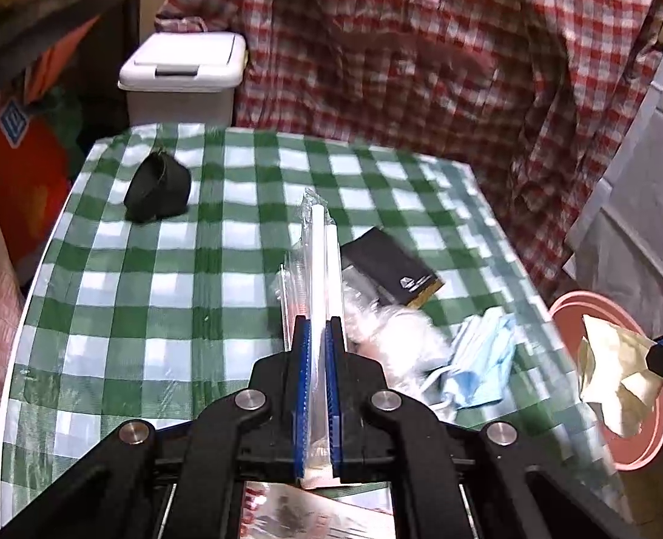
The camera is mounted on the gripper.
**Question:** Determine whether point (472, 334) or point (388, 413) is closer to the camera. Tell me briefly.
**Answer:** Point (388, 413), I think.

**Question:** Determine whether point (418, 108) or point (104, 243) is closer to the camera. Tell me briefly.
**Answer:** Point (104, 243), I think.

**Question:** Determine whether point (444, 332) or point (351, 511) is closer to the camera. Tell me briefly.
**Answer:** Point (351, 511), I think.

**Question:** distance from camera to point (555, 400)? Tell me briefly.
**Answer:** Roughly 266 mm.

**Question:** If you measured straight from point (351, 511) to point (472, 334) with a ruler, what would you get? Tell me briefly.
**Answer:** Approximately 165 mm.

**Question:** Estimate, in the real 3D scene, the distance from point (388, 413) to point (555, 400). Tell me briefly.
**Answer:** ~278 mm

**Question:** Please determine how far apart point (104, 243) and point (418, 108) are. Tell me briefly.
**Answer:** Looks like 598 mm.

